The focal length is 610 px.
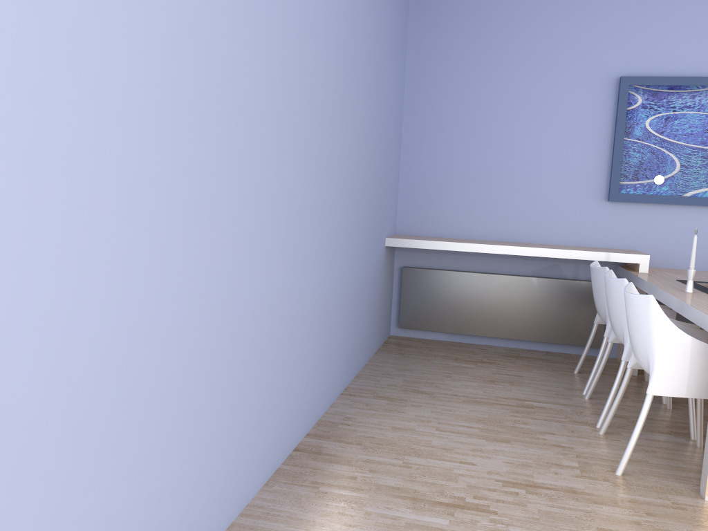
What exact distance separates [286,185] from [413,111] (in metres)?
2.74

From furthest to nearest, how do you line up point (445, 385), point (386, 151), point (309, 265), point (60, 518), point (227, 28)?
point (386, 151) → point (445, 385) → point (309, 265) → point (227, 28) → point (60, 518)

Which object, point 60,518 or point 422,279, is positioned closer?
point 60,518

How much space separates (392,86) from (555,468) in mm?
2816

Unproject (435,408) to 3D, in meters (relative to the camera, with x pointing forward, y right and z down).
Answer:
(3.38, 0.45, 0.79)

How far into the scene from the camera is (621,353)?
4548mm

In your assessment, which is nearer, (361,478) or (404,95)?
(361,478)

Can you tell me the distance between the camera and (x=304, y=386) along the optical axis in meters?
2.84

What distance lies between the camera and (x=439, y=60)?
15.7 feet

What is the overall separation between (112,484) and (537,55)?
429 centimetres

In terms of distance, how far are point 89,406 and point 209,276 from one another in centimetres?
58

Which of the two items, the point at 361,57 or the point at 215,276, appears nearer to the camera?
the point at 215,276

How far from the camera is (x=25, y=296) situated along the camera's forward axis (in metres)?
1.11

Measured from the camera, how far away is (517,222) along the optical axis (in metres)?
4.78

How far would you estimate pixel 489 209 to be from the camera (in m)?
4.82

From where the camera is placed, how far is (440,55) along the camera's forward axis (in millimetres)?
4792

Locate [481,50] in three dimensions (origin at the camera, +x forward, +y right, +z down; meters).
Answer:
(4.72, 0.98, -1.65)

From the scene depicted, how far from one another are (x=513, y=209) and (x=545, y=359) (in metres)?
1.18

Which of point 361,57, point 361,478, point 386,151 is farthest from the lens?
point 386,151

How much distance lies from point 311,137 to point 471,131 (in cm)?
245

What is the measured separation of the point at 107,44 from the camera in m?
1.28

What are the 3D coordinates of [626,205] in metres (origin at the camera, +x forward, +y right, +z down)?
(4.59, 2.04, -0.45)

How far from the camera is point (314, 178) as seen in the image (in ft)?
9.04
